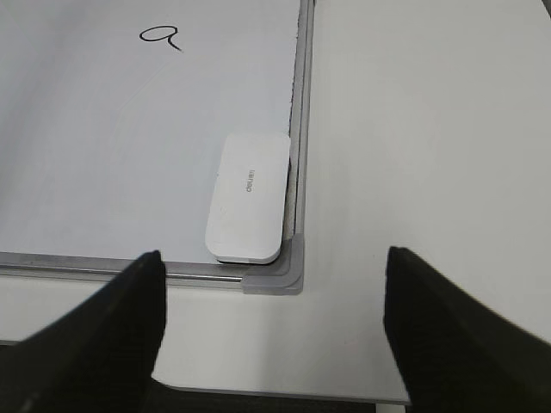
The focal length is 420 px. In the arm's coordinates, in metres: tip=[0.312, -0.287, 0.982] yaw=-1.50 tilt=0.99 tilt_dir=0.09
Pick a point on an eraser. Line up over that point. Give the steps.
Eraser: at (247, 196)
Going straight down, the gripper lands at: (278, 388)
Error right in the picture: about -0.024 m
Error up in the picture: about 0.148 m
Picture right, in the arm's axes = (cos(yaw), sin(yaw)) = (cos(-1.50), sin(-1.50)) = (0.071, -0.997)
Picture up, in the arm's axes = (-sin(yaw), cos(yaw)) = (0.997, 0.071)
Move = error right * picture right + error up * picture up = -0.024 * (0.071, -0.997) + 0.148 * (0.997, 0.071) = (0.146, 0.034) m
New position = tip + move = (0.312, -0.287) + (0.146, 0.034) = (0.458, -0.253) m
Length of the move = sqrt(0.146^2 + 0.034^2) = 0.150 m
Lined up before the move (within 0.02 m)? 0.150 >= 0.02, so no
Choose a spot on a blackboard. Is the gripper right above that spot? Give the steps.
Blackboard: at (298, 129)
Going straight down, the gripper lands at: (278, 388)
Error right in the picture: about 0.025 m
Error up in the picture: about 0.241 m
Picture right, in the arm's axes = (cos(yaw), sin(yaw)) = (cos(-1.50), sin(-1.50)) = (0.071, -0.997)
Picture up, in the arm's axes = (-sin(yaw), cos(yaw)) = (0.997, 0.071)
Move = error right * picture right + error up * picture up = 0.025 * (0.071, -0.997) + 0.241 * (0.997, 0.071) = (0.242, -0.008) m
New position = tip + move = (0.312, -0.287) + (0.242, -0.008) = (0.554, -0.295) m
Length of the move = sqrt(0.242^2 + (-0.008)^2) = 0.242 m
Lined up (within 0.02 m)? 0.242 >= 0.02, so no
